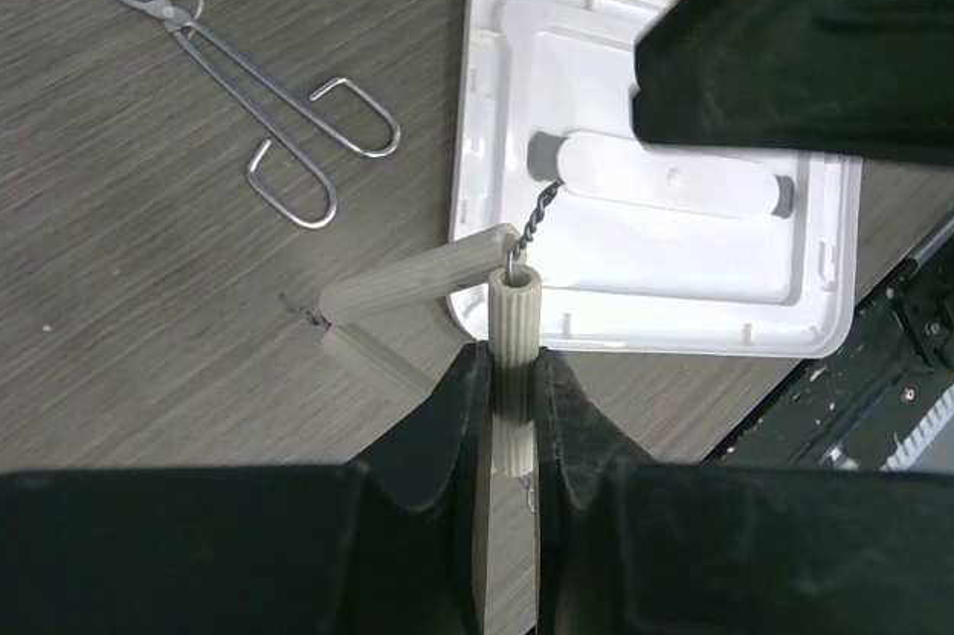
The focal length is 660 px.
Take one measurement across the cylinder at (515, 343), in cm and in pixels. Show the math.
Real span ≈ 4.3 cm
Edges: (515, 267), (515, 475)
Apparent span = 475 − 267 = 208 px
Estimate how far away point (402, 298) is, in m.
0.147
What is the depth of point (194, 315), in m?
0.314
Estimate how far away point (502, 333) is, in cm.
12.6
